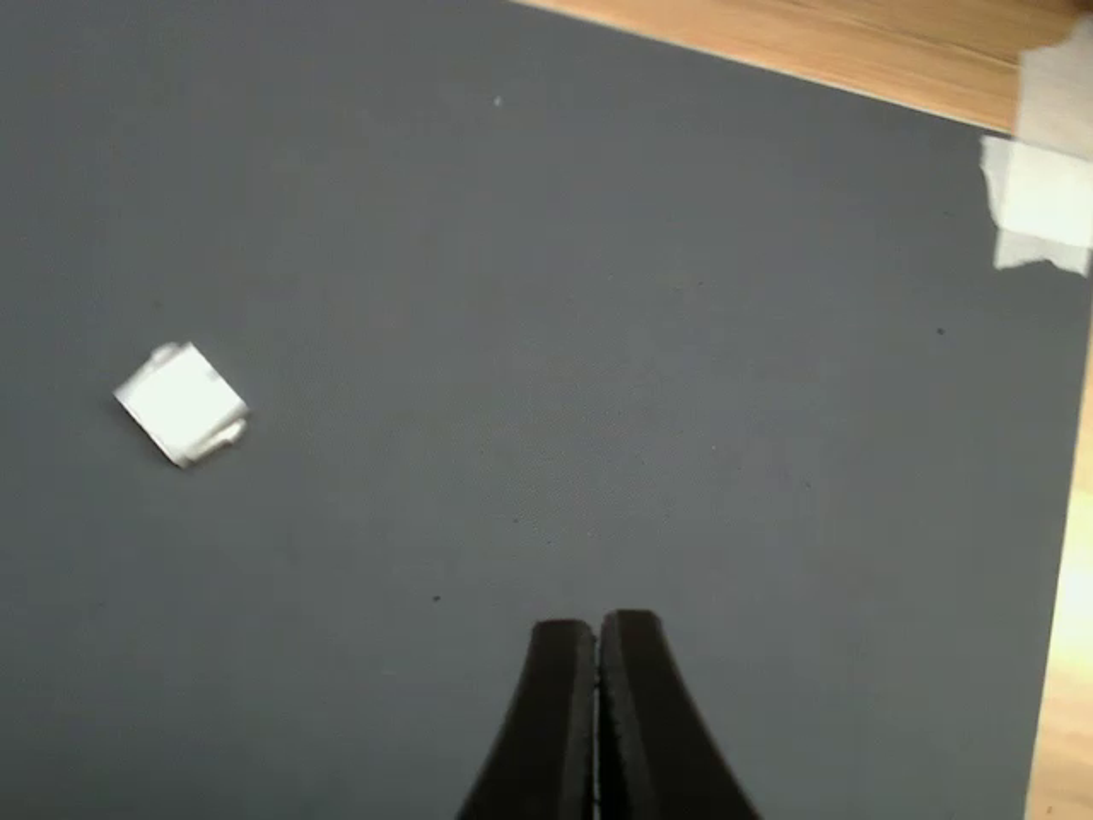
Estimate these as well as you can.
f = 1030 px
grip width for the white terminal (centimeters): 3
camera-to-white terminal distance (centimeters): 28
